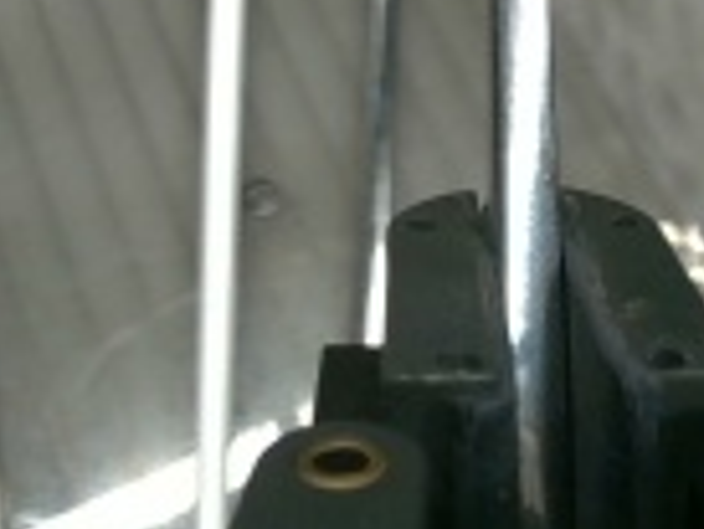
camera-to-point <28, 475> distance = 18.3 centimeters
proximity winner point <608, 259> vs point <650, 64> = Point <608, 259>
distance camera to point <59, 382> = 18.9 centimeters
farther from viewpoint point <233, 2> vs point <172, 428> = Point <233, 2>
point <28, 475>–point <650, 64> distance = 14.1 centimeters
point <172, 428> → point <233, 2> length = 8.6 centimeters
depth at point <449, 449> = 7.7 centimeters
